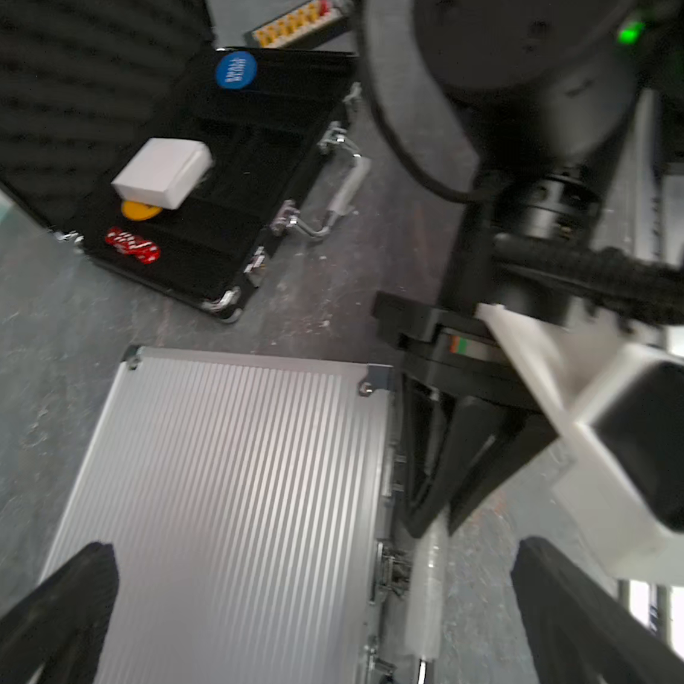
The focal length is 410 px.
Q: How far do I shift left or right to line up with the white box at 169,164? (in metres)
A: 0.147 m left or so.
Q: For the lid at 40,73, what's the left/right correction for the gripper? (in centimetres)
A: 23.1 cm left, approximately.
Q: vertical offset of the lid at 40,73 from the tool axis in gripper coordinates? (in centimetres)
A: You'd move 12.0 cm up.
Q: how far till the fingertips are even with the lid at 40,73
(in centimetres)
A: 33.5 cm along the approach axis.
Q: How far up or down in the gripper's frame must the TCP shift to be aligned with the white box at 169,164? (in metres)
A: Move 0.050 m up.
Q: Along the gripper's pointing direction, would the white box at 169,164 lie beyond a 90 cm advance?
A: no
